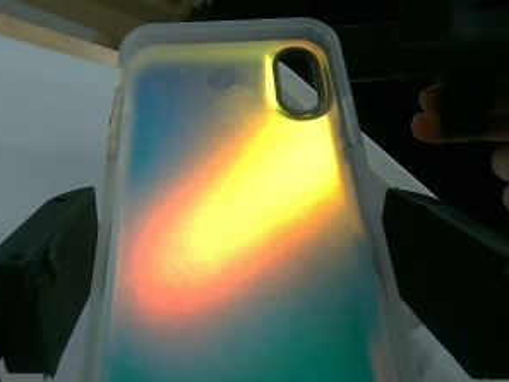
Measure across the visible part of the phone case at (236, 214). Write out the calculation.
True size ≈ 6.2 cm
Edge pixels: (103, 213), (363, 215)
Size in pixels = √((363 - 103)² + (215 - 213)²) = 260 px
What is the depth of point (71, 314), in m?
0.080
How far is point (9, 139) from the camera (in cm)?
22.4
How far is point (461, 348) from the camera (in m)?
0.076
